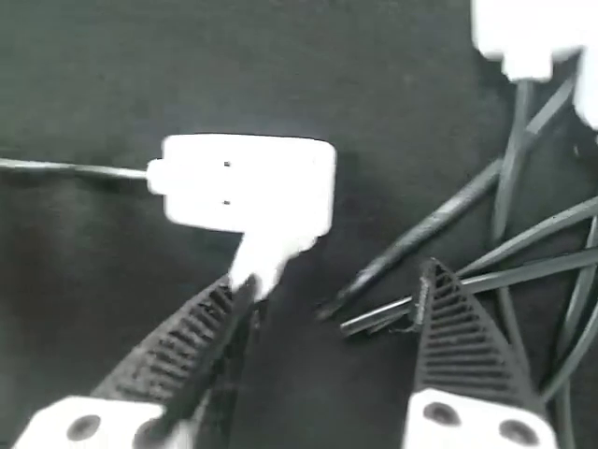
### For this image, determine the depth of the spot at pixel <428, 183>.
That's 14.1 cm.

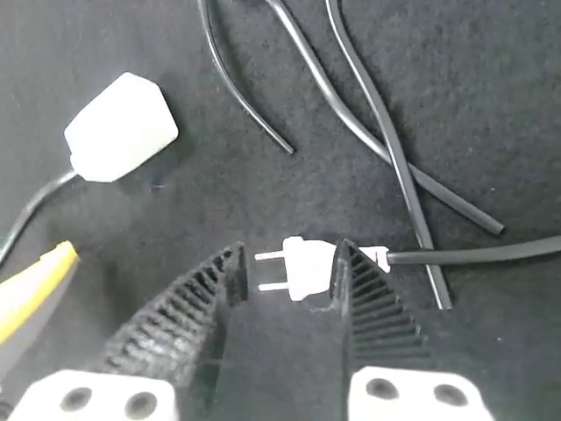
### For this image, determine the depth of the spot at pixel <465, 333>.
That's 13.9 cm.

